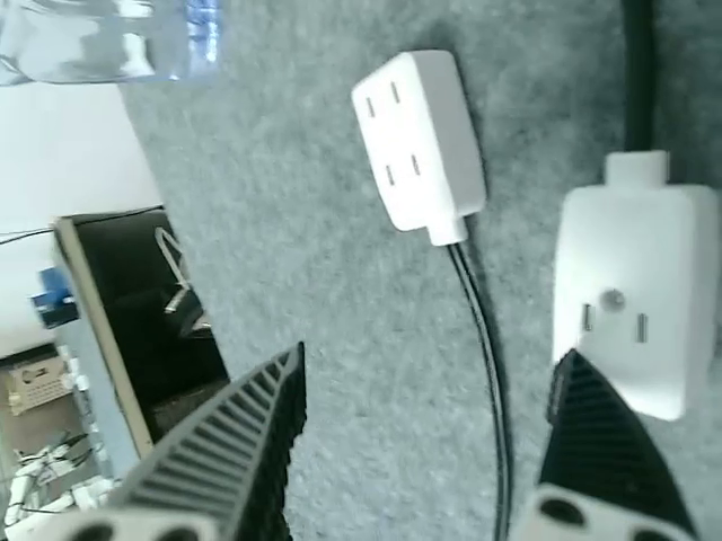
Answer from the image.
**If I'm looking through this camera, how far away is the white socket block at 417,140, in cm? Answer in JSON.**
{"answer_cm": 15.0}

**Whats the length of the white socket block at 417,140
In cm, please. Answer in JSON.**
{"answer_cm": 5.8}

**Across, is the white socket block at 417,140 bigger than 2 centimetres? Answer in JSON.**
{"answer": true}

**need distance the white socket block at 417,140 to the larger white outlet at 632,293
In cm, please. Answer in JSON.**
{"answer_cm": 7.1}

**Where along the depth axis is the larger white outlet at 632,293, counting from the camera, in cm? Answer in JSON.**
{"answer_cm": 11.9}

